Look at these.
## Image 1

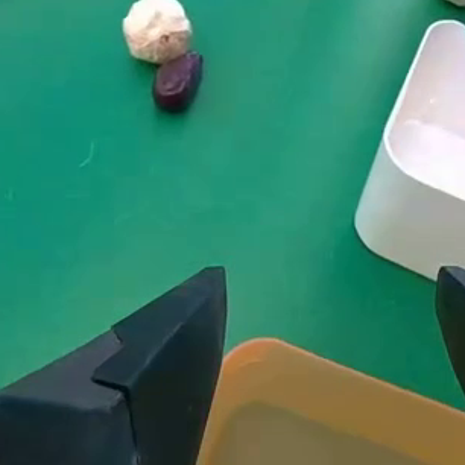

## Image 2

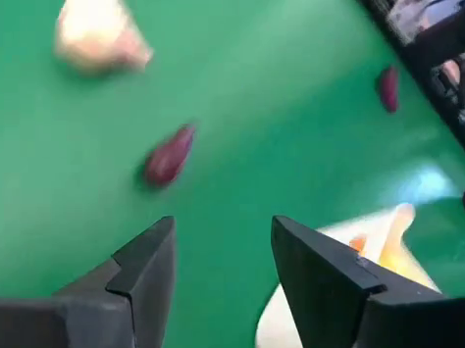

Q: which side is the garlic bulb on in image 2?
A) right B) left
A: B
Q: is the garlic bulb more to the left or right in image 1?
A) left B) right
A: A
